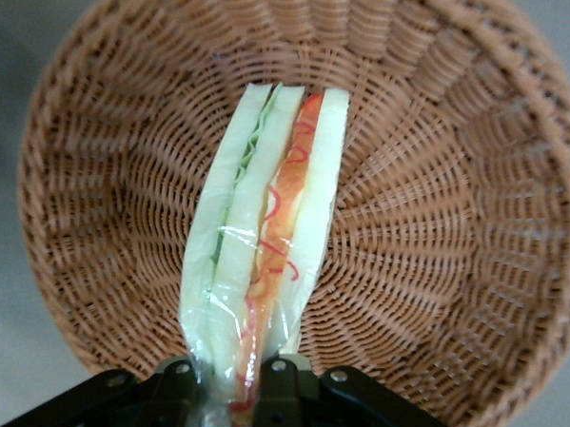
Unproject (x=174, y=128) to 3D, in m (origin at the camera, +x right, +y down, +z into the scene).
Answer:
(-0.065, -0.050, 0.219)

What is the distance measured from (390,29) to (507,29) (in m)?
0.047

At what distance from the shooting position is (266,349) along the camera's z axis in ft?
0.417

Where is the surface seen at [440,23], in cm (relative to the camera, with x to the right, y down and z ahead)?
(6.3, -7.7, 14.8)

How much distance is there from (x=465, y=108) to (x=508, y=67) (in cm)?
3.5

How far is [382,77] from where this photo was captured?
192 millimetres

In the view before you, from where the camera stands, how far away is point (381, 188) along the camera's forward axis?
0.675ft

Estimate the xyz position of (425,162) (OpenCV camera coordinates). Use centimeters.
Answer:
(7.6, -2.8, 19.9)

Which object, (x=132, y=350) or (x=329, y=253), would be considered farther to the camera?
(x=132, y=350)

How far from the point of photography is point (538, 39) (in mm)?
139

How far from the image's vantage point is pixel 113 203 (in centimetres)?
23.8

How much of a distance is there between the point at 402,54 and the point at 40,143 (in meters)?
0.187

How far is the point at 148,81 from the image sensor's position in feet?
0.669

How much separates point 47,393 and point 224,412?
28.9 cm

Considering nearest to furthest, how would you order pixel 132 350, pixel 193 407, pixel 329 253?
pixel 193 407 < pixel 329 253 < pixel 132 350

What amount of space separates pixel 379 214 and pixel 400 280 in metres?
0.042

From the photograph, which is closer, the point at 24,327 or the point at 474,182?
the point at 474,182

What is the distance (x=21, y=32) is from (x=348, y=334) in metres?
0.281

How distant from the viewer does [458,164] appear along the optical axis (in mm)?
200

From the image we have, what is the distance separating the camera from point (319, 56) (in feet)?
0.637

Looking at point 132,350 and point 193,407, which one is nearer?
point 193,407

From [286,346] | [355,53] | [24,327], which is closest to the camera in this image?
[286,346]

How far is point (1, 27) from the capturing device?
234 millimetres
